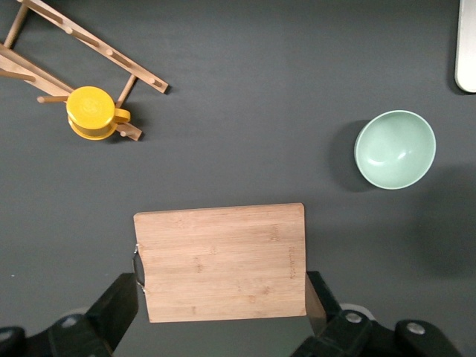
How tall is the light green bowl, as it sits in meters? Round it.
0.05 meters.
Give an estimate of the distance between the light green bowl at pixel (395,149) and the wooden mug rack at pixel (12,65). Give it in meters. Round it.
0.66 meters.
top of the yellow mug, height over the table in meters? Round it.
0.11 meters.
